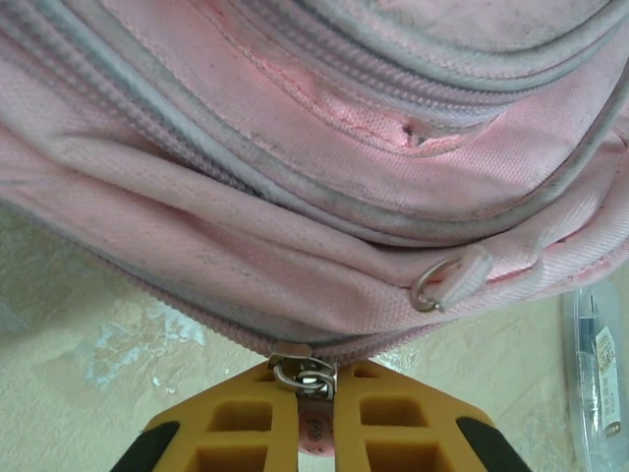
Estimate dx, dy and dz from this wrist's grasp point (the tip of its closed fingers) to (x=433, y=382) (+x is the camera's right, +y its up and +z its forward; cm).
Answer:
(6.6, -4.6, 11.3)

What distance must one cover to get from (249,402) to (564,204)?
73 mm

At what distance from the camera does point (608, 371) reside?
25.7 cm

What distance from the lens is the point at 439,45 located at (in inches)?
2.47

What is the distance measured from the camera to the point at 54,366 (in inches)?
5.02

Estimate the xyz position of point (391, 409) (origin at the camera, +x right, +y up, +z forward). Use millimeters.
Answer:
(15, -33, 71)

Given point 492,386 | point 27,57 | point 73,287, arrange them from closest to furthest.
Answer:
point 27,57, point 73,287, point 492,386

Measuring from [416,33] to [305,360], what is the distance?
0.201ft

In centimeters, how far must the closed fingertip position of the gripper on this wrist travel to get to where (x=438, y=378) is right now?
14.2

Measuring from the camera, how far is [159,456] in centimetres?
5.5

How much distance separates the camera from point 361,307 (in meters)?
0.07

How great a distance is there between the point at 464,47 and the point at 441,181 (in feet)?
0.08

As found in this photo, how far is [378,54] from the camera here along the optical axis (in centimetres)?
6.1

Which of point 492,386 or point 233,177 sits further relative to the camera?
point 492,386

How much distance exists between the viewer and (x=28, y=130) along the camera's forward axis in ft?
0.20

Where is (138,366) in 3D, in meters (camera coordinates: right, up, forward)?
(-0.063, -0.049, 0.139)

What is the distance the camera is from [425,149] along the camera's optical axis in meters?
0.07

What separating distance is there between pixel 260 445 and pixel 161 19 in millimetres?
69

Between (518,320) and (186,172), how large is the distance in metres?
0.25

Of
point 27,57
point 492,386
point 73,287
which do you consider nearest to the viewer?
point 27,57

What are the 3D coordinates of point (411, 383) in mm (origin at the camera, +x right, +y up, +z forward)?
(20, -30, 76)

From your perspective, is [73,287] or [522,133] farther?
[73,287]

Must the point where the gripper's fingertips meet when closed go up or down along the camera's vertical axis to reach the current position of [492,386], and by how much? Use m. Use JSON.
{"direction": "down", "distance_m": 0.058}

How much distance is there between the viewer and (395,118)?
6.8cm

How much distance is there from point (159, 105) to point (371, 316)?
0.05 m

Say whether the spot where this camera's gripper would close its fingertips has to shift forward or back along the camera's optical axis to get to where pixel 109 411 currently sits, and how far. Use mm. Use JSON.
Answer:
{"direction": "forward", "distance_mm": 41}
